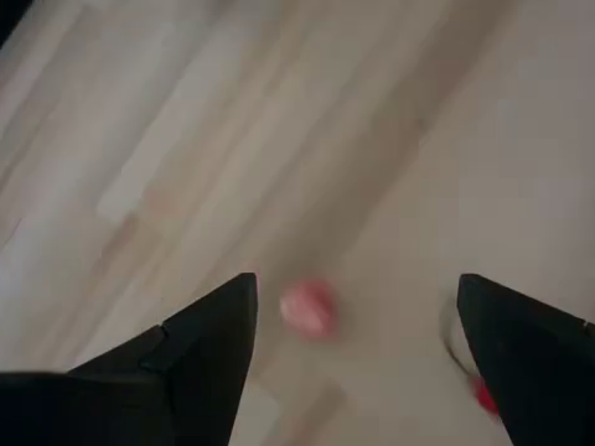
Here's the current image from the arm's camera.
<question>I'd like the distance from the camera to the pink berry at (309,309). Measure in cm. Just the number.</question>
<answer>19.1</answer>
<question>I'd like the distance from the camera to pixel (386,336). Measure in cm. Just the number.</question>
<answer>19.5</answer>
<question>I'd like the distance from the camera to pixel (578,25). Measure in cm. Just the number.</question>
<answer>19.5</answer>
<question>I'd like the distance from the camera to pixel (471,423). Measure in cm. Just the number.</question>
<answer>18.0</answer>
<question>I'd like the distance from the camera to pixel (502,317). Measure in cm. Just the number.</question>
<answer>8.1</answer>
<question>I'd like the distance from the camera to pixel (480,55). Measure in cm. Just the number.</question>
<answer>20.5</answer>
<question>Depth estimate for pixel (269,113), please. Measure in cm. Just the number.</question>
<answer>22.9</answer>
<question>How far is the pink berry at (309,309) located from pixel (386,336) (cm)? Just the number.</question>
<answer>4.1</answer>
